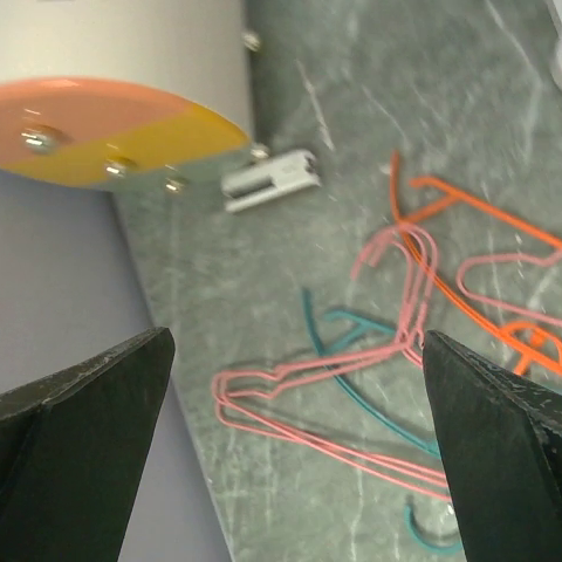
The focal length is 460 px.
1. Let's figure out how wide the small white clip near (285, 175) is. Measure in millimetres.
around 41 millimetres
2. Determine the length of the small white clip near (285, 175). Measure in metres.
around 0.100 metres
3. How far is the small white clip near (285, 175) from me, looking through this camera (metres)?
around 0.462 metres
